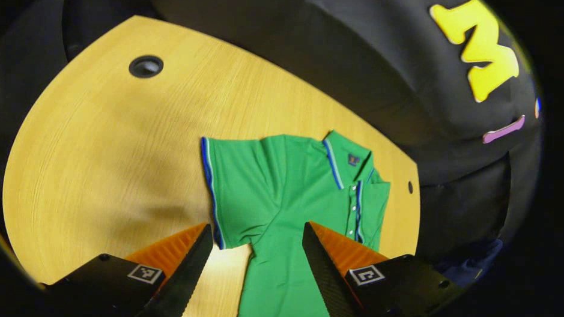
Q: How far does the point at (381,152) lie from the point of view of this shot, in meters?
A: 0.488 meters
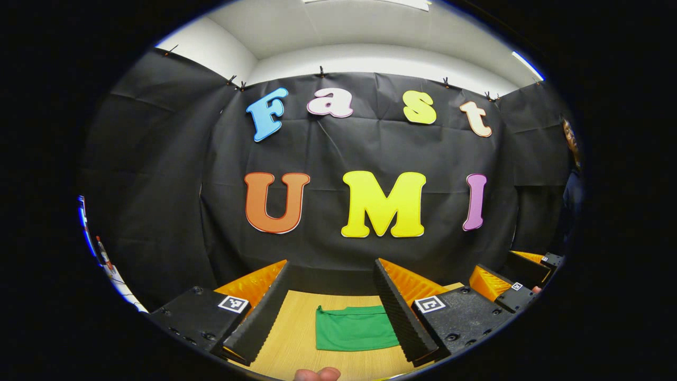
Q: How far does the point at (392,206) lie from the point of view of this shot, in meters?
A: 0.626 meters
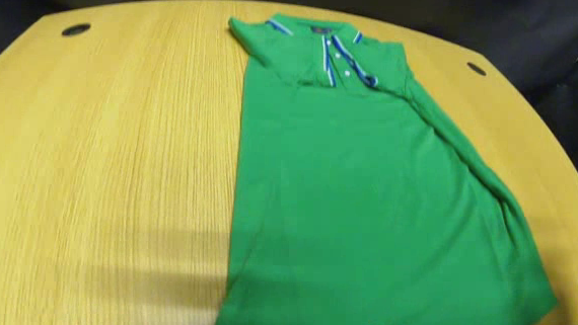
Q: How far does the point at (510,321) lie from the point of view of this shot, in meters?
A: 0.216 meters
